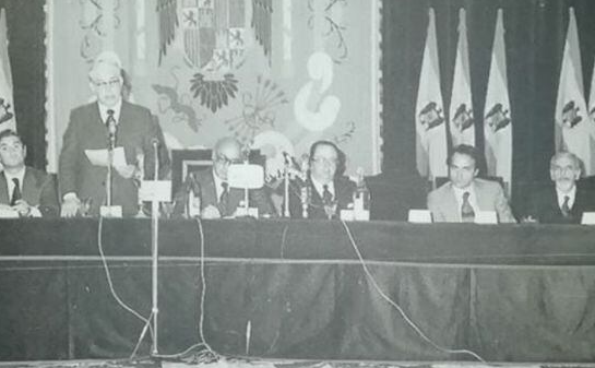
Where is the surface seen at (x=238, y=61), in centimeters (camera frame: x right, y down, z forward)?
(-45, -92, 675)

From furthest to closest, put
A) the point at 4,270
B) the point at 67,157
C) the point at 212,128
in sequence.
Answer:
the point at 212,128 > the point at 67,157 > the point at 4,270

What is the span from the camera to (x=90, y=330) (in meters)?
4.01

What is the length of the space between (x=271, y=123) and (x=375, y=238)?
282cm

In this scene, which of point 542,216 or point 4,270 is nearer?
point 4,270

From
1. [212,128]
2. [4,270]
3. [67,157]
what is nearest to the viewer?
[4,270]

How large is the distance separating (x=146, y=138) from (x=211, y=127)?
1225 millimetres

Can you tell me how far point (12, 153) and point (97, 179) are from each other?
0.55 metres

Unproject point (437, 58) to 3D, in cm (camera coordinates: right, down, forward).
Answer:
(107, -96, 694)

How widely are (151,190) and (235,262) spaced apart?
1.65 feet

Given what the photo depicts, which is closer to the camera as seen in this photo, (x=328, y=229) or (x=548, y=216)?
(x=328, y=229)

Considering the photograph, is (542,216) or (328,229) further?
(542,216)

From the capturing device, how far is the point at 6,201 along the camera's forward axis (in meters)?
5.32

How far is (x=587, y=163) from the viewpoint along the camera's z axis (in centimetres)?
696

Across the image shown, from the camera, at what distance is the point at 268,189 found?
5213mm

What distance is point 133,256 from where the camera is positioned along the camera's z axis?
13.1 ft

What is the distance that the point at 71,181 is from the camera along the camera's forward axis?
214 inches

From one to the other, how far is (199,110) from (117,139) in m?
1.29

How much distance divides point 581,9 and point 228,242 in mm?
4302

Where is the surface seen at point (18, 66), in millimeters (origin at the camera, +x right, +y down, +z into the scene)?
(-2128, -898, 6714)

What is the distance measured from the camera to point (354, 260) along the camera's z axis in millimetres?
4101

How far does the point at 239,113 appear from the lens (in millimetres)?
6764

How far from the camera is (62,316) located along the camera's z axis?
3979 mm
